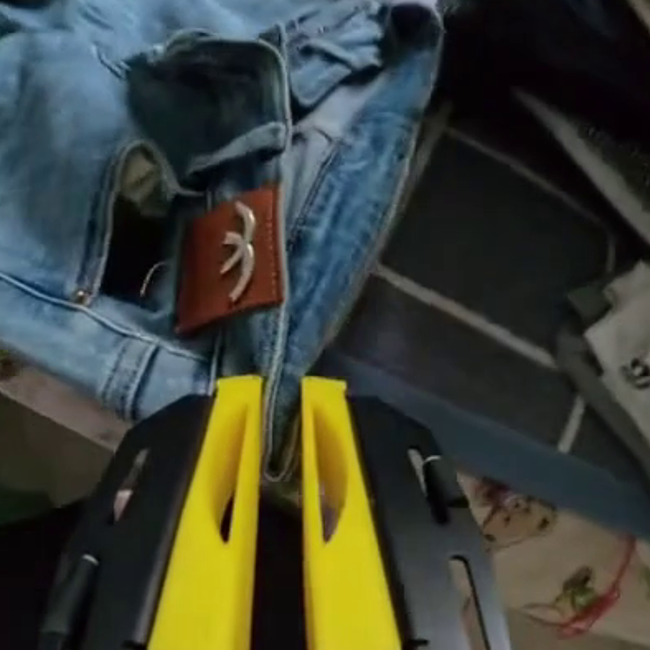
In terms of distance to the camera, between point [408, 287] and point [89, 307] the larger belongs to point [408, 287].
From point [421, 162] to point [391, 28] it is fourteen centimetres.
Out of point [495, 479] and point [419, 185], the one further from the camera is point [419, 185].
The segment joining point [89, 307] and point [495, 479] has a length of twenty-eight centimetres.
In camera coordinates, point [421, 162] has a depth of thirty-seven centimetres.
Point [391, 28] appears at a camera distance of thirty-nine centimetres.
